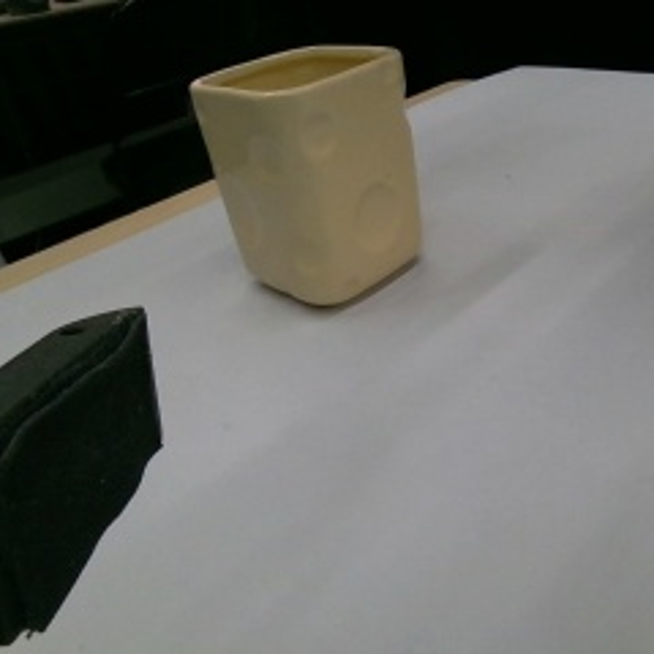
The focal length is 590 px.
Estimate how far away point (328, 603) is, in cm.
17.7
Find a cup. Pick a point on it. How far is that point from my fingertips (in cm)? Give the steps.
Where the fingertips would meet: pixel (456, 337), depth ≈ 11.2 cm
Cup: pixel (301, 115), depth ≈ 24.7 cm
Ahead = object depth − fingertip depth = 24.7 − 11.2 = 13.5 cm
Right of the fingertips ≈ -5.3 cm
Down from the fingertips ≈ -9.1 cm
Straight-line distance = √(ahead² + right² + down²) = √(13.5² + (-5.3)² + (-9.1)²) = 17.1 cm
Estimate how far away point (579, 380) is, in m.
0.243
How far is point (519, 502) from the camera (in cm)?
19.8
